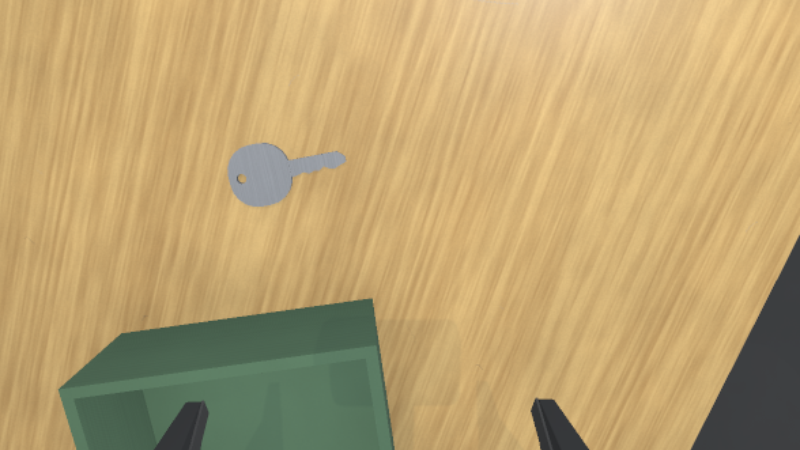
The key at (271, 171) is positioned to the gripper's left.
To be level with the tray at (260, 434), the gripper must still advance 46 mm.
Right now, the spot at pixel (400, 400) is 107 mm from the gripper tips.
The left-right offset of the tray at (260, 434) with respect to the end effector is 49 mm to the left.
Relative to the jaws, the side-to-side position of the spot at pixel (528, 305) is 71 mm to the right.
